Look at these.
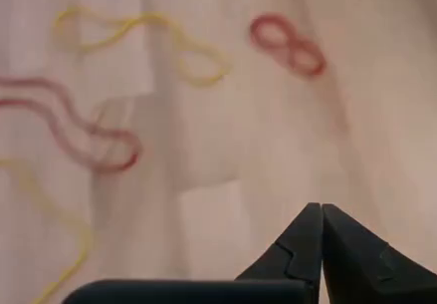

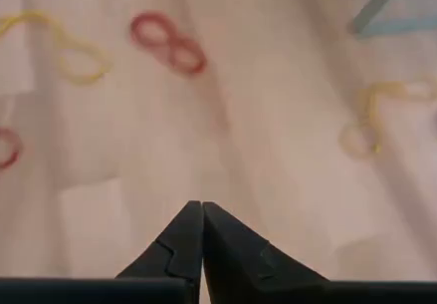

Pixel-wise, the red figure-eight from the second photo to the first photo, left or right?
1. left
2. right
2
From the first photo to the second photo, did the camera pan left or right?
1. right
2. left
1
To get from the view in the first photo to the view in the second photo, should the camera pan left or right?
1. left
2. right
2
